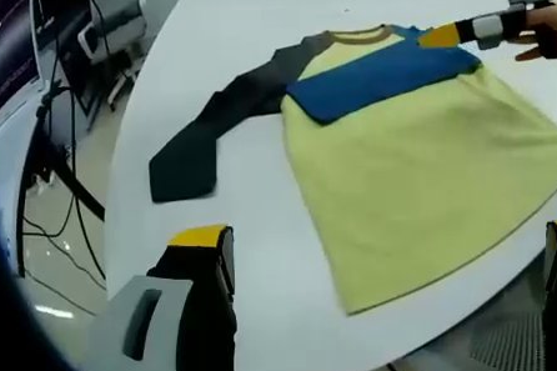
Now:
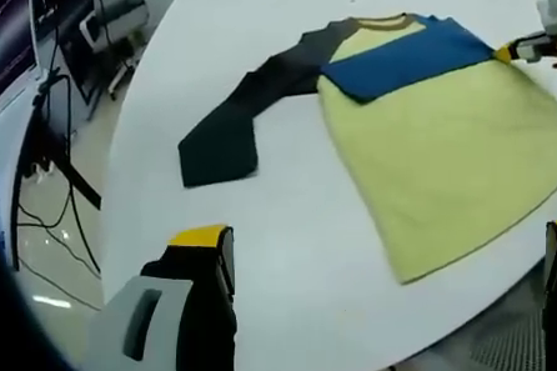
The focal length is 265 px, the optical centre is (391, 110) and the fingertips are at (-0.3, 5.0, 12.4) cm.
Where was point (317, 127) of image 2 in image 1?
[277, 149]
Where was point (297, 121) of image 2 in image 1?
[259, 143]
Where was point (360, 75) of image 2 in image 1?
[324, 94]
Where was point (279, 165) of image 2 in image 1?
[237, 186]
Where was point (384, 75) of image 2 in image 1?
[351, 93]
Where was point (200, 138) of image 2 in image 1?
[168, 156]
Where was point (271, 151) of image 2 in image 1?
[231, 172]
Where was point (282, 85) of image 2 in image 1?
[248, 105]
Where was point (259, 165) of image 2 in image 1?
[217, 185]
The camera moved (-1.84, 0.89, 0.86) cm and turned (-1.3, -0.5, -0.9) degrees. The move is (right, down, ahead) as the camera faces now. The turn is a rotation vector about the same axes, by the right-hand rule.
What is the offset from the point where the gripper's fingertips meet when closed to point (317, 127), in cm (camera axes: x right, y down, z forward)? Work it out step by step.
Match in image 1: (277, 149)
Lens distortion: too large to triangulate
Estimated depth ≈ 28.7 cm
Right of the camera ≈ -8.3 cm
Down from the camera ≈ 1.9 cm
From the fingertips = (right, down, depth) − fingertips = (-8.3, 1.9, 28.7) − (-0.3, 5.0, 12.4) = (-8.0, -3.1, 16.3) cm
Between the fingers? no
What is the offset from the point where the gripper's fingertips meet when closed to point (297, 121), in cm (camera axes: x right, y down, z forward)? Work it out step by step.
Match in image 1: (259, 143)
Lens distortion: too large to triangulate
Estimated depth ≈ 28.8 cm
Right of the camera ≈ -10.7 cm
Down from the camera ≈ 1.3 cm
From the fingertips = (right, down, depth) − fingertips = (-10.7, 1.3, 28.8) − (-0.3, 5.0, 12.4) = (-10.4, -3.7, 16.4) cm
Between the fingers? no
